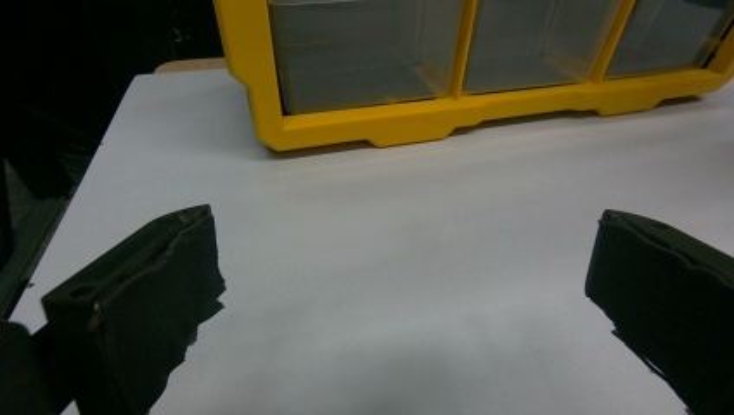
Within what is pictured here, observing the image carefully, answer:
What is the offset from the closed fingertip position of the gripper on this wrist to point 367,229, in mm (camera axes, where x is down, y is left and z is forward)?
(4, 9, 84)

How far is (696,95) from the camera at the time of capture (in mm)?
336

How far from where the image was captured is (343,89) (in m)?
0.238

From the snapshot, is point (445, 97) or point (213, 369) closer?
point (213, 369)

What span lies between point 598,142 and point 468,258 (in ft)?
0.535

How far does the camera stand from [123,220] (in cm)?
19.8

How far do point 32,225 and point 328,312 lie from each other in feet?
3.976

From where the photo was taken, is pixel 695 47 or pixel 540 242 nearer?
pixel 540 242

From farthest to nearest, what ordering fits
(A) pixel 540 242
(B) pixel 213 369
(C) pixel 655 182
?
(C) pixel 655 182, (A) pixel 540 242, (B) pixel 213 369

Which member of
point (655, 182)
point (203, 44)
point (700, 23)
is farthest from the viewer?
point (203, 44)

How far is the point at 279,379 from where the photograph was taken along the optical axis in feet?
0.446

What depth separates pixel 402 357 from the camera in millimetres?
144

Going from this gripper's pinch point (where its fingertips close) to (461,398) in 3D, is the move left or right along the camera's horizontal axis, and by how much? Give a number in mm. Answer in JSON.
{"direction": "right", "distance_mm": 24}

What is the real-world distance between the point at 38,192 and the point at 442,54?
3.983ft

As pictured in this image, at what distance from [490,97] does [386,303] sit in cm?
17.7

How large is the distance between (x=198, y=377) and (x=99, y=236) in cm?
10.3

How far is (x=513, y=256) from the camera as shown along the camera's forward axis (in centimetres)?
18.4

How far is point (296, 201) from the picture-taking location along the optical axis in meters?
0.213

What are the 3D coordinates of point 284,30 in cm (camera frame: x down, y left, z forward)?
(-9.7, 4.5, 20.4)

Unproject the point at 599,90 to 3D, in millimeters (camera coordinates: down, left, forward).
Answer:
(-89, -177, 284)

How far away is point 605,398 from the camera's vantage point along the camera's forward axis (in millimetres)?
133

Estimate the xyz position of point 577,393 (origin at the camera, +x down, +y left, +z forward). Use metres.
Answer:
(0.067, -0.076, 0.134)

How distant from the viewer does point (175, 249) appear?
0.070 m

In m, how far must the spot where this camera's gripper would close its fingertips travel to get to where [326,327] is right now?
0.063

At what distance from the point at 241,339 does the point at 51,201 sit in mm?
1250

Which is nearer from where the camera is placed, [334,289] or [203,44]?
[334,289]

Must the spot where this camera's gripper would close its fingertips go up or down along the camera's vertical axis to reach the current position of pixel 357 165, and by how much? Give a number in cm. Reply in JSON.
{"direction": "up", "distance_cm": 3.5}
